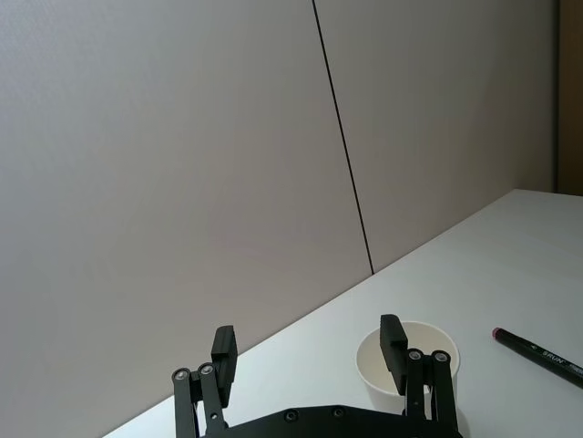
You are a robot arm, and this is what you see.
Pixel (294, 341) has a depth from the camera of 53.8 cm.
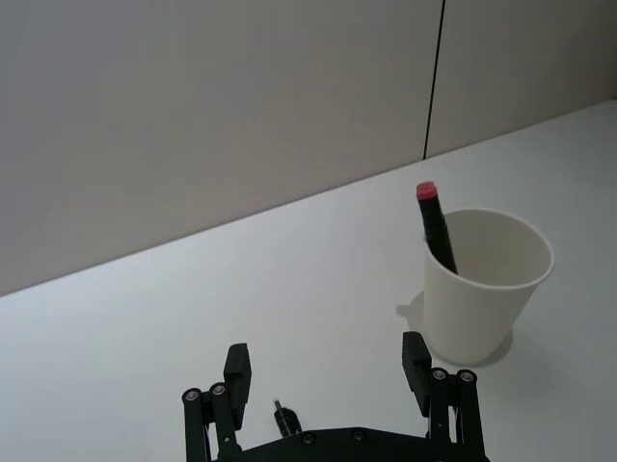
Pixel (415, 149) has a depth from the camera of 58.5 cm.
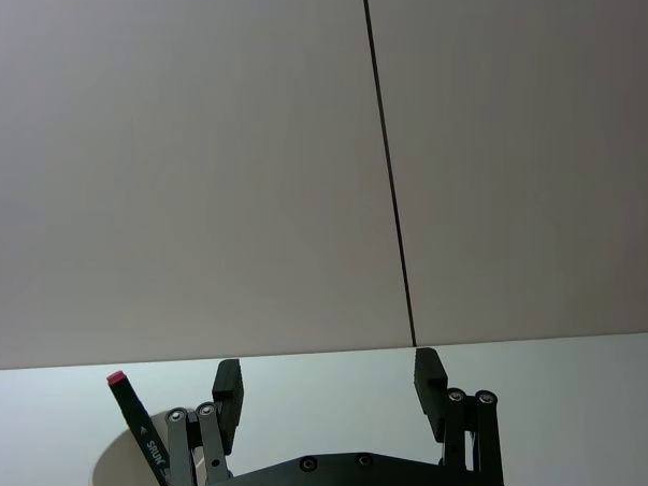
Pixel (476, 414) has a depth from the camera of 14.5 cm.
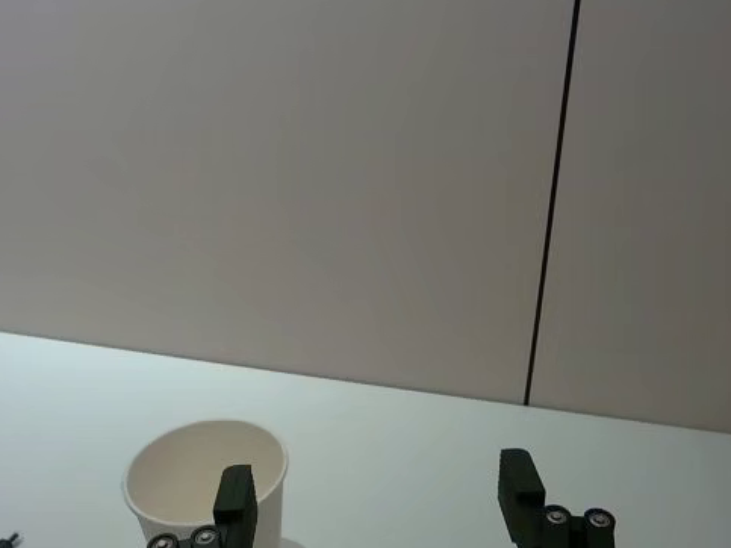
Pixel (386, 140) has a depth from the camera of 50.5 cm.
